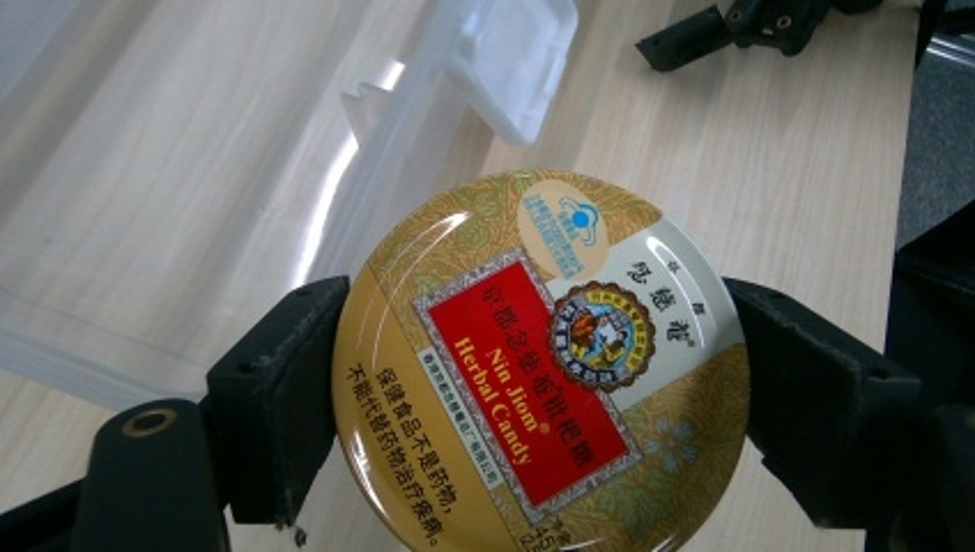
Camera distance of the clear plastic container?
23.5 centimetres
